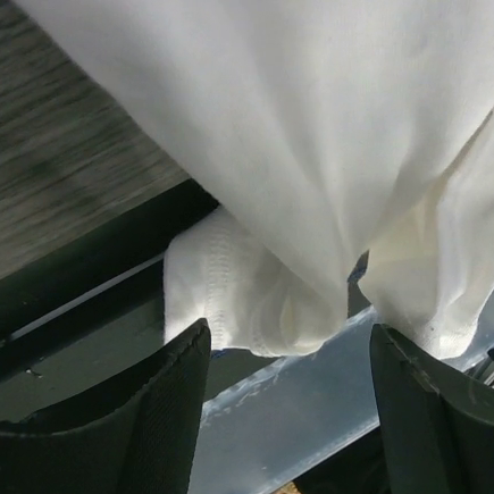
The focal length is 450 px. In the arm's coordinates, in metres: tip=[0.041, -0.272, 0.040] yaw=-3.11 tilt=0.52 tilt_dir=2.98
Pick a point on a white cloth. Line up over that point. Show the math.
White cloth: pixel (427, 130)
Spot straight below the gripper: (293, 322)
Gap right in the image ≈ 0.043 m
Gap up in the image ≈ 0.059 m
Image right, in the arm's axes = (cos(yaw), sin(yaw)) = (cos(-3.11), sin(-3.11)) = (-1.000, -0.032)
Image up, in the arm's axes = (-sin(yaw), cos(yaw)) = (0.032, -1.000)
Move = gap right × image right + gap up × image up = 0.043 × (-1.000, -0.032) + 0.059 × (0.032, -1.000) = (-0.041, -0.060) m
Target = tip + move = (0.041, -0.272) + (-0.041, -0.060) = (0.000, -0.332) m
Length of the move = √((-0.041)² + (-0.060)²) = 0.073 m
Lined up before moving (within 0.02 m)? 0.073 ≥ 0.02, so no
